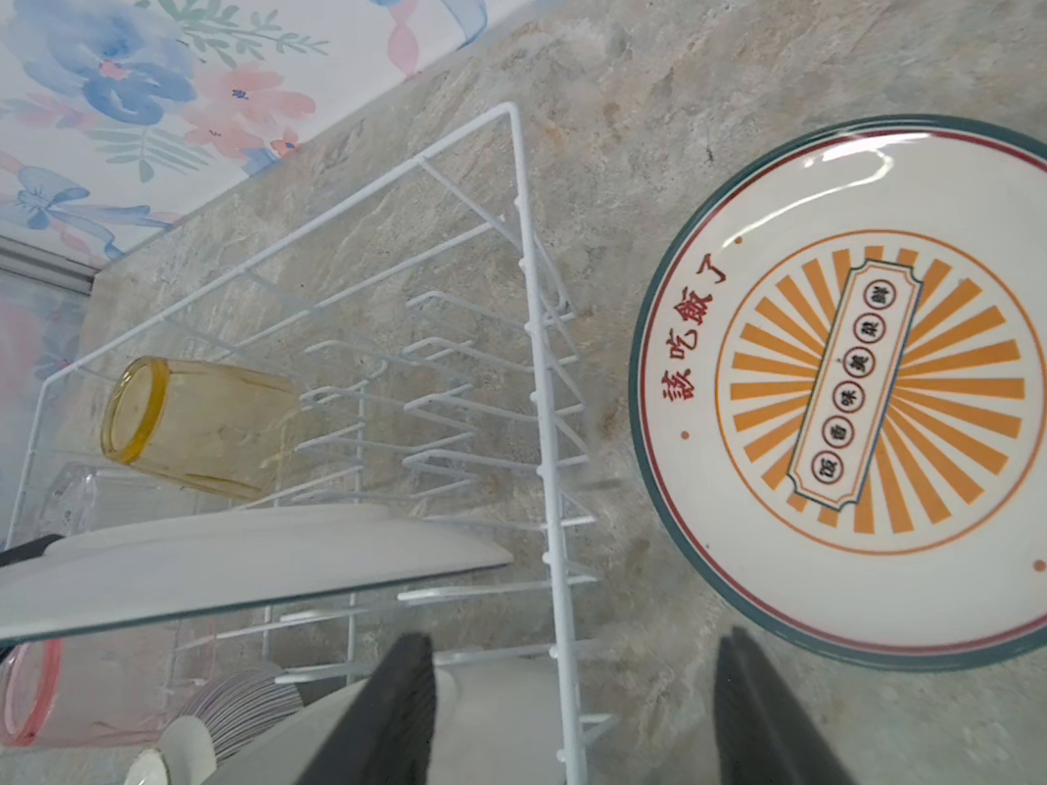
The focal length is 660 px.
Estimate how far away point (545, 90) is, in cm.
45.0
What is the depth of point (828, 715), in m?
0.25
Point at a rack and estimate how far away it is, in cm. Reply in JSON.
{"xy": [410, 309], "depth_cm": 45.9}
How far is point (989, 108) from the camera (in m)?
0.28
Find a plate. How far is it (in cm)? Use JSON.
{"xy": [920, 354], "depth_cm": 26.1}
